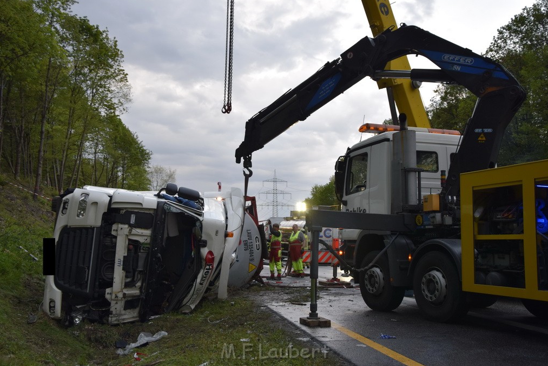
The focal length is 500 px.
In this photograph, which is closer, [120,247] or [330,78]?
[120,247]

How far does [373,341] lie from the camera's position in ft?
17.6

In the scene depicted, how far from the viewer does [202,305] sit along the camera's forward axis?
799cm

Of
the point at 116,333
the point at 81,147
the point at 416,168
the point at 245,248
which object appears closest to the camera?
the point at 116,333

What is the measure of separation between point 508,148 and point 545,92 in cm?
301

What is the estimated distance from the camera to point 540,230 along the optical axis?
189 inches

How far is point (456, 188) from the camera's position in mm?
6922

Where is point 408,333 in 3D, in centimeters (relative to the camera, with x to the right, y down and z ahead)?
(155, 174, 574)

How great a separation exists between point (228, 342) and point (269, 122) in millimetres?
4380

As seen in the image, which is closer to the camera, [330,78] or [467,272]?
[467,272]

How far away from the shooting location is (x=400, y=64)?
34.7 feet

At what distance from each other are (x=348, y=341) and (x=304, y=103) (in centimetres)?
428

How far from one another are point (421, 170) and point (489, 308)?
8.24 ft

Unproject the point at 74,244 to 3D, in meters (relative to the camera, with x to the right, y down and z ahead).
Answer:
(-2.51, 0.78, 6.29)

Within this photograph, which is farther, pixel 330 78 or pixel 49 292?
pixel 330 78

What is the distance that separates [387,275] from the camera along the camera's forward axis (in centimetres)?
714

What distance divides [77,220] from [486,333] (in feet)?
16.8

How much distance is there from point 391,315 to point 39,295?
5.54 metres

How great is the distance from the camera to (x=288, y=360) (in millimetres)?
4495

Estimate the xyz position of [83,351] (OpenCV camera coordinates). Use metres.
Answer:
(-2.11, 1.86, 5.53)

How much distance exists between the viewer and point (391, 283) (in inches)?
273

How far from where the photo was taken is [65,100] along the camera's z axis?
77.0ft

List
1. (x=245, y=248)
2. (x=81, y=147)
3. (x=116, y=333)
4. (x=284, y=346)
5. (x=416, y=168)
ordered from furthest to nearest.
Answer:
(x=81, y=147), (x=245, y=248), (x=416, y=168), (x=116, y=333), (x=284, y=346)
